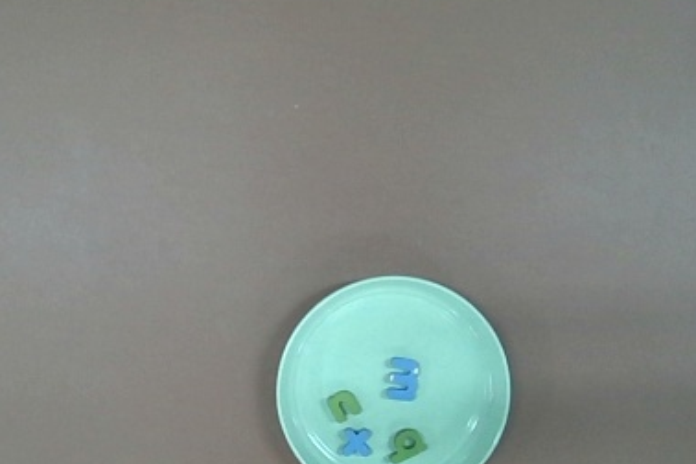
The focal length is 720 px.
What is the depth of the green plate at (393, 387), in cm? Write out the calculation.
Physical size ≈ 19.9 cm
Opposite edges: (277, 391), (509, 391)
Size in pixels = 509 - 277 = 232 px
Depth = focal length × physical size / size in pixels = 720 × 19.9 / 232 = 61.8 cm
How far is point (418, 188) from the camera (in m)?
0.625
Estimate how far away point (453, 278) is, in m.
0.631
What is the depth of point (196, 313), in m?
0.635
